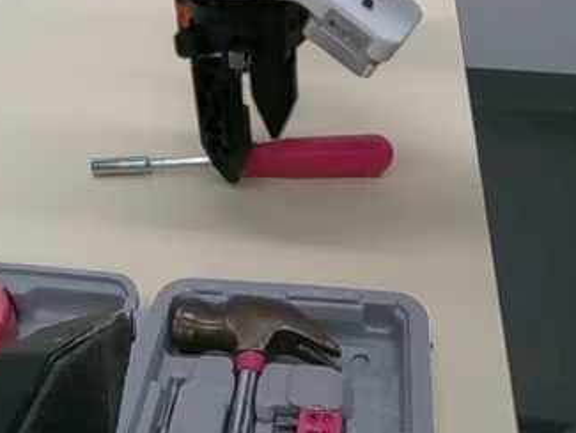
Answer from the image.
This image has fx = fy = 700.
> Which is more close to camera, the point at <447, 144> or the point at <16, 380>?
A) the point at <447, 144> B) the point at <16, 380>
B
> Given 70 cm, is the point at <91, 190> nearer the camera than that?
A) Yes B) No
A
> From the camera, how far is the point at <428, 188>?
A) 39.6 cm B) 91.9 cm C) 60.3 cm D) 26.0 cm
A
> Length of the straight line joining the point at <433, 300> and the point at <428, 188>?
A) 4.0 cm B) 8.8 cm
B
